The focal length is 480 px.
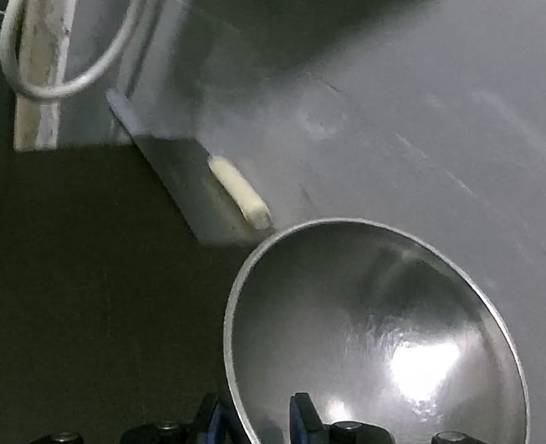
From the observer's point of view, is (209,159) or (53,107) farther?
(53,107)

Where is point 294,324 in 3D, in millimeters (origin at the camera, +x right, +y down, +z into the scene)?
(8, 37, 167)

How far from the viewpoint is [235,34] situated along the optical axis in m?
0.445

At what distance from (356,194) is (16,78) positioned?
0.411 m

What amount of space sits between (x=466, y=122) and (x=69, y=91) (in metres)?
0.478

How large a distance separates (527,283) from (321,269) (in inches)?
5.97

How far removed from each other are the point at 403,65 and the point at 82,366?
281mm

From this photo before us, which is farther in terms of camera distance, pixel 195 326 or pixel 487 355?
pixel 195 326

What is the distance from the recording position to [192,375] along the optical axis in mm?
271

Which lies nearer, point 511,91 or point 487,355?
point 487,355

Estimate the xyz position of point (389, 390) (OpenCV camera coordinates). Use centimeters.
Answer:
(4.4, 6.2, 16.5)

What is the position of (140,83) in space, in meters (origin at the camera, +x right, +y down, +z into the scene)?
(-0.180, -0.195, 0.620)

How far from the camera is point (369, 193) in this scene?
34.2 centimetres

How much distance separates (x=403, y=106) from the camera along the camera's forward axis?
0.309 meters

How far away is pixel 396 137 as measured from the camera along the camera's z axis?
0.318 metres

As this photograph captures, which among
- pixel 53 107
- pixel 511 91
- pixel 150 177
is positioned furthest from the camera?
pixel 53 107

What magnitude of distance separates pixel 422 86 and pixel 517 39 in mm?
74

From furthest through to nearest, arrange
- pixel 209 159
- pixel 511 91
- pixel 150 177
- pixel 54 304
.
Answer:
1. pixel 209 159
2. pixel 150 177
3. pixel 54 304
4. pixel 511 91

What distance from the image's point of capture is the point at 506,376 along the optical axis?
16.3 centimetres

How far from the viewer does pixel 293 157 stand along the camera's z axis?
0.401 metres

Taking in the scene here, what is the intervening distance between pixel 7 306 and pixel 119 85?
0.472 meters

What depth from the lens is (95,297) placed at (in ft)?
0.969

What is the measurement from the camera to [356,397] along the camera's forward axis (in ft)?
0.530
